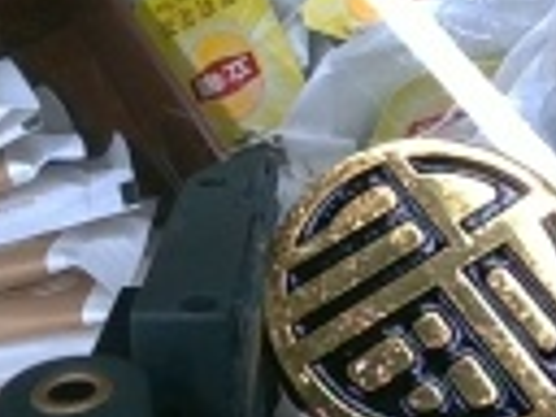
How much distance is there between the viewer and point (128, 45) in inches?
6.08

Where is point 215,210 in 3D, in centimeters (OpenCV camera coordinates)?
(-0.6, 0.0, 9.1)

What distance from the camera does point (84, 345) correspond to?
130mm

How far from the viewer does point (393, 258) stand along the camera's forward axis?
3.57 inches

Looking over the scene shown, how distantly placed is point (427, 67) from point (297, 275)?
0.198 ft

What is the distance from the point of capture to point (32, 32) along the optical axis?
0.194 m

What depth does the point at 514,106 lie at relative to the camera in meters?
0.144

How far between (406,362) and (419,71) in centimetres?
6.5

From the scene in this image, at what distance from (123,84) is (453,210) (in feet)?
0.299

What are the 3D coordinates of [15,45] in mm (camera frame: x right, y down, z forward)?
(-53, -33, 194)

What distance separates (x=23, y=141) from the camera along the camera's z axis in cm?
15.9

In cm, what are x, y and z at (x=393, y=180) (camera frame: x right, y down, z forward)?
(1.2, -0.3, 9.4)

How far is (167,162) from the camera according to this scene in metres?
0.154

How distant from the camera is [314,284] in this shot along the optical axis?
90 millimetres

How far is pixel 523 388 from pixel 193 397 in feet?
0.099

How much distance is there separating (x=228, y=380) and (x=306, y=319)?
0.018m

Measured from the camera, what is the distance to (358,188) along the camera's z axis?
9.5cm

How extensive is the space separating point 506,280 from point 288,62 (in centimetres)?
8.3
